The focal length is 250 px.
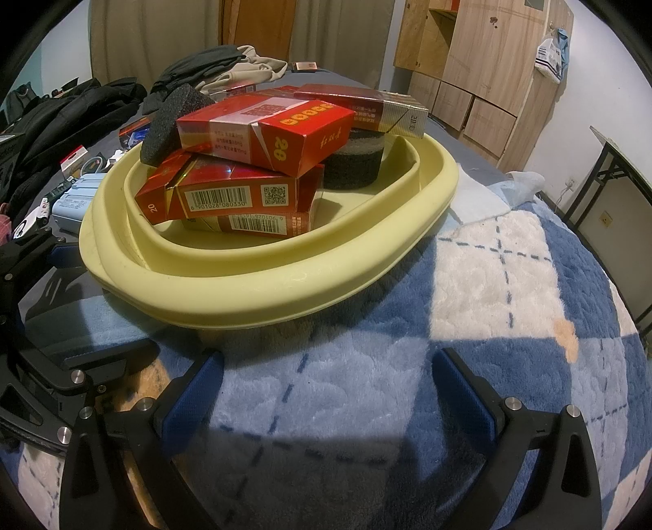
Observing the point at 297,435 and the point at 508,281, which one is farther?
the point at 508,281

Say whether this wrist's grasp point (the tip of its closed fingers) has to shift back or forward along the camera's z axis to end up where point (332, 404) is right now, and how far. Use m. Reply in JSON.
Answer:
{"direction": "back", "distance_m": 0.029}

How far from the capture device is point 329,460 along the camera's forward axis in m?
0.08

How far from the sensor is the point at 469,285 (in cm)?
13.7

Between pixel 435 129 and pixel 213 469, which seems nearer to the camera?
pixel 213 469

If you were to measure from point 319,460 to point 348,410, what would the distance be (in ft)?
0.08

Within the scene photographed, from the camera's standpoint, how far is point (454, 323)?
124 millimetres

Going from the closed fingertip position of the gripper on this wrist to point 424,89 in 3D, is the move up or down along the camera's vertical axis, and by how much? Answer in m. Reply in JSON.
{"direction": "up", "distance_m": 1.583}

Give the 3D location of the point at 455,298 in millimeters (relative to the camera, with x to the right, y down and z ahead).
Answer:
(73, 10, 133)

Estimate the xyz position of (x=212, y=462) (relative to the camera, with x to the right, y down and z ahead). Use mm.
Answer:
(-48, 76, 77)

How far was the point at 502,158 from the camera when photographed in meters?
1.26

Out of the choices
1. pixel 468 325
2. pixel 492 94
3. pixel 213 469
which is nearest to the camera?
pixel 213 469

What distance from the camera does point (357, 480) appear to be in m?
0.08

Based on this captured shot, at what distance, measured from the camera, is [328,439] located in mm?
90

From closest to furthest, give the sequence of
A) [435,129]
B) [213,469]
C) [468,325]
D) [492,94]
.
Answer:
[213,469] < [468,325] < [435,129] < [492,94]

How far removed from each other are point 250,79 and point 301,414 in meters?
0.58

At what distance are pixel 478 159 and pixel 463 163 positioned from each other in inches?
1.97

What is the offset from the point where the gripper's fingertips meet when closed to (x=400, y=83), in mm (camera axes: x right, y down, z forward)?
(628, -1759, 1515)

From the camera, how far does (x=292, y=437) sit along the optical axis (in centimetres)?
9.0

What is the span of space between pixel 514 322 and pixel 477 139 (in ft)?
6.12

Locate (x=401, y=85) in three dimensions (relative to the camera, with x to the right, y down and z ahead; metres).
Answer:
(0.638, -1.706, 1.661)

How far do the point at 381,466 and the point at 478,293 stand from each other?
0.11 m

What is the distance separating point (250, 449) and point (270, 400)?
0.080 feet

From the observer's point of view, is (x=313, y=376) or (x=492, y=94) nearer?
(x=313, y=376)

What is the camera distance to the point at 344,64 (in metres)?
1.37

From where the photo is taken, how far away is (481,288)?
135 mm

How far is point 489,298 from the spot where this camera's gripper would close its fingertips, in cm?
10.0
